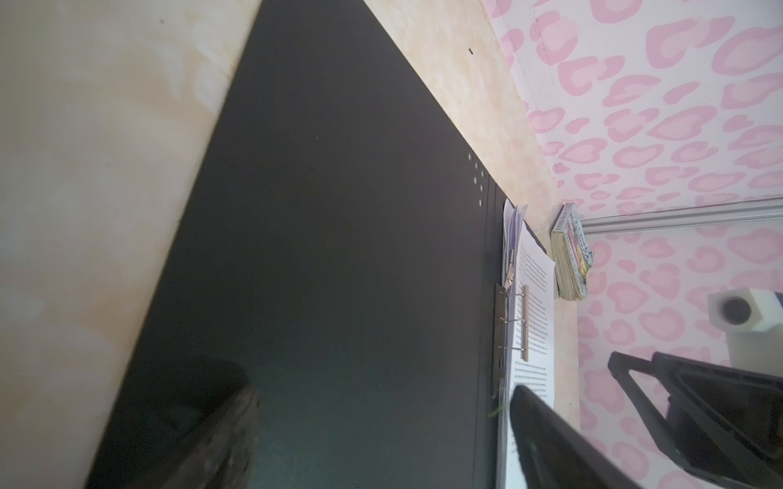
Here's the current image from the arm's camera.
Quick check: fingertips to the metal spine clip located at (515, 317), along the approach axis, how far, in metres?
0.172 m ahead.
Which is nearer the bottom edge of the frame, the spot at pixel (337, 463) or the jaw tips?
The spot at pixel (337, 463) is closer to the bottom edge than the jaw tips.
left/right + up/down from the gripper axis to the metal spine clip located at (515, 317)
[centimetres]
Go 14.9 cm to the right and 11.3 cm down.
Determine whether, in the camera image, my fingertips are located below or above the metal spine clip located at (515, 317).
The fingertips appear below the metal spine clip located at (515, 317) in the camera image.
